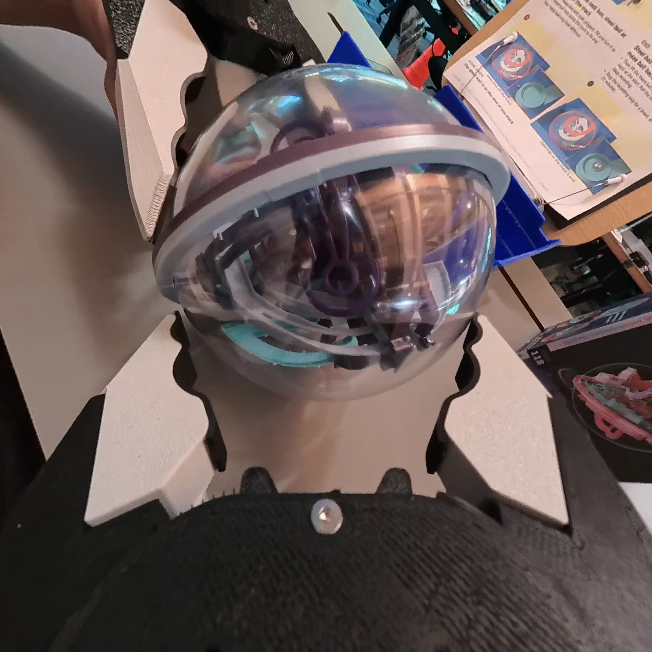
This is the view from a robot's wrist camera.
Operator: What distance is the point at (x=148, y=233) from the camera at? Round it.
Robot: 11 cm.
Operator: Say the depth of the point at (x=244, y=38). Round it.
Robot: 14 cm.
Operator: how about the point at (x=351, y=316), is it farther than 5.2 cm from the camera
Reply YES or NO.
Robot: YES.
